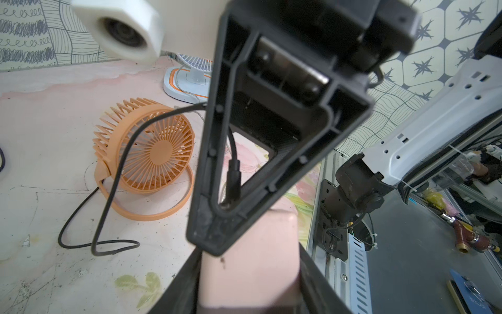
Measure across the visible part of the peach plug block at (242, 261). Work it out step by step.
True size ≈ 4.0 cm
Opposite edges: (202, 262), (299, 260)
Size in pixels = √((299 - 202)² + (262 - 260)²) = 97 px
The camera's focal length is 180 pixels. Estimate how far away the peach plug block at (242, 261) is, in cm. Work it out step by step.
Depth = focal length · true size / size in pixels = 180 · 4.0 / 97 = 7.4 cm
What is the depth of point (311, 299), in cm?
6.2
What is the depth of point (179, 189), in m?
0.33
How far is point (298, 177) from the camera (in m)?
0.07
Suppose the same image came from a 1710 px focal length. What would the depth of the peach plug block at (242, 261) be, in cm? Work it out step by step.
Depth = focal length · true size / size in pixels = 1710 · 4.0 / 97 = 70.5 cm
